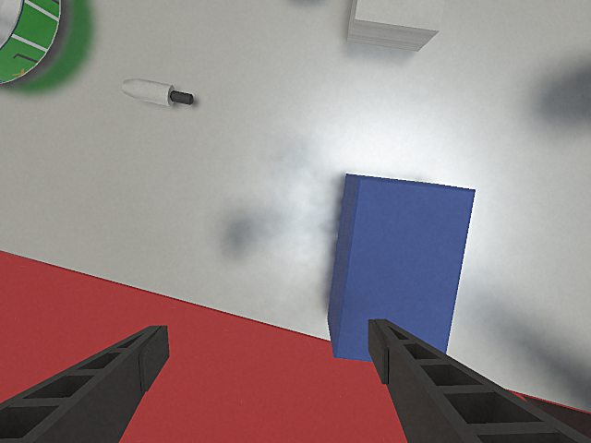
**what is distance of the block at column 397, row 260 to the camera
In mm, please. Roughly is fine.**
Roughly 170 mm.

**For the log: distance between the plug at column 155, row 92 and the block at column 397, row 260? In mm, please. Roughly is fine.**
Roughly 143 mm.

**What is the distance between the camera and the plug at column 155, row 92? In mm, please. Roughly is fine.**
Roughly 196 mm.

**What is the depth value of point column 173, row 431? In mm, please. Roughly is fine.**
Roughly 1058 mm.

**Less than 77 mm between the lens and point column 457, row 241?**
No.

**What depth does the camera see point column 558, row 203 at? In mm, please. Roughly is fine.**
Roughly 212 mm.

